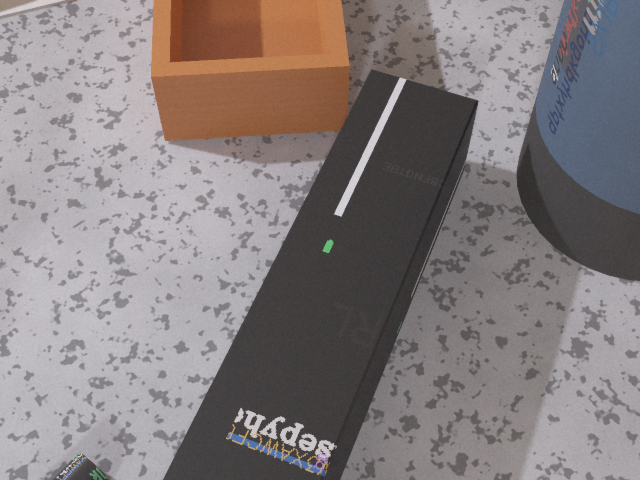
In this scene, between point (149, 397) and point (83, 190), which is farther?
point (83, 190)

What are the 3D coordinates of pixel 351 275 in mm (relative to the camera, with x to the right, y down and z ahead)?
(10, 11, 292)

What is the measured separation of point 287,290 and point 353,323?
0.024 metres

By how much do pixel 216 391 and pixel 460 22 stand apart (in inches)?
8.82

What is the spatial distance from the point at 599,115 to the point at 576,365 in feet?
0.294

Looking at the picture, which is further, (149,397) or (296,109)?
(296,109)

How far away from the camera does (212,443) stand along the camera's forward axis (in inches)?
10.30

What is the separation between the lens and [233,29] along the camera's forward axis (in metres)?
0.407

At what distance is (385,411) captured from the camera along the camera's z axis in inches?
12.33

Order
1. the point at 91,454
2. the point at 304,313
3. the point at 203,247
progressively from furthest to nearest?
the point at 203,247, the point at 91,454, the point at 304,313

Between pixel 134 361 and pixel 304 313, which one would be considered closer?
pixel 304 313

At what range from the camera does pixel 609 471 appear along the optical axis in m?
0.302

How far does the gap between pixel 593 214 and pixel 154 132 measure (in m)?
0.178

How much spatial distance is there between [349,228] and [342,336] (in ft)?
0.130

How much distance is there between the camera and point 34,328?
1.085 feet

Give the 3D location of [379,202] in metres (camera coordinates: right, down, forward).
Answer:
(0.020, -0.013, 0.308)

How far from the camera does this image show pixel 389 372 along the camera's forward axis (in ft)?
1.053

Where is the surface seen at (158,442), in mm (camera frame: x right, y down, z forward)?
(-54, 67, 307)

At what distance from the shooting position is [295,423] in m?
0.265

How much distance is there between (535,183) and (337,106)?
83mm

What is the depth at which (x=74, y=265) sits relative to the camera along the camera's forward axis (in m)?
0.345

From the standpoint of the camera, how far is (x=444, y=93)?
0.334 meters

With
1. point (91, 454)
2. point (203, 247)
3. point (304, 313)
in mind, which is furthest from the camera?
point (203, 247)
